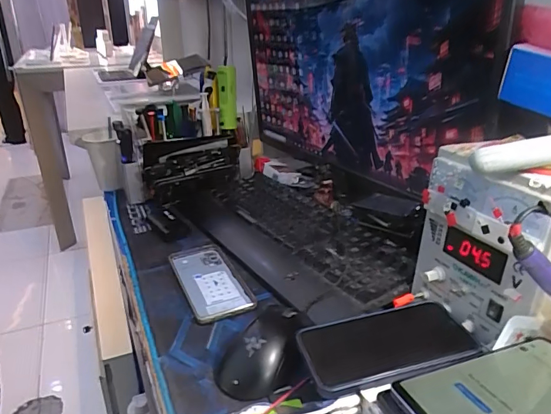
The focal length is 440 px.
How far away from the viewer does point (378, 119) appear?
0.681 meters

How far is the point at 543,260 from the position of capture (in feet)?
1.051

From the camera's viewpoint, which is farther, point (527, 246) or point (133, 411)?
point (133, 411)

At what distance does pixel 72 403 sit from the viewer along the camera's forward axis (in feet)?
6.003

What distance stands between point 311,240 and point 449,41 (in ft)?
1.039

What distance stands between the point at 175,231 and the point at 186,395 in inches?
13.46

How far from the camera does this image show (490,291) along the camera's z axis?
1.385 feet

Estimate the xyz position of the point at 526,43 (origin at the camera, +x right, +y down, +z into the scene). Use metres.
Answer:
(0.264, -0.172, 0.460)

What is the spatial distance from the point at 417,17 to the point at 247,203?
39.4 centimetres

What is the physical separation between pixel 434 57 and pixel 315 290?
337 mm

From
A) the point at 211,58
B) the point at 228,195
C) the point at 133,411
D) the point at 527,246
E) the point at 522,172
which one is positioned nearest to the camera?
the point at 527,246

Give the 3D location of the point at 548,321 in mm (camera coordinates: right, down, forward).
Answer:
(252, 105, 401)

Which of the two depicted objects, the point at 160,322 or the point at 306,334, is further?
the point at 160,322

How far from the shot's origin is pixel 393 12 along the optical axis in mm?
589

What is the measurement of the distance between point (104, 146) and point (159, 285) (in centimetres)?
40.5

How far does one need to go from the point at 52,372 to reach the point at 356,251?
5.768ft

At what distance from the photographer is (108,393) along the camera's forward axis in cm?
123.6

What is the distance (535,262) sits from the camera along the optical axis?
0.319 m

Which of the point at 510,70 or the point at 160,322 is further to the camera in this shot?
the point at 160,322

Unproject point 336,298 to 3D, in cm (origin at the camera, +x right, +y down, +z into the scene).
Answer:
(7.3, 10.8, 51.7)

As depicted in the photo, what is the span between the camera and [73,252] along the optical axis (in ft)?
8.023

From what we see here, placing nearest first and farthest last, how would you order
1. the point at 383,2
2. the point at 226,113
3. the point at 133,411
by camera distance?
1. the point at 383,2
2. the point at 226,113
3. the point at 133,411

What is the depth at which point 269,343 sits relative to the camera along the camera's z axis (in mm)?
442
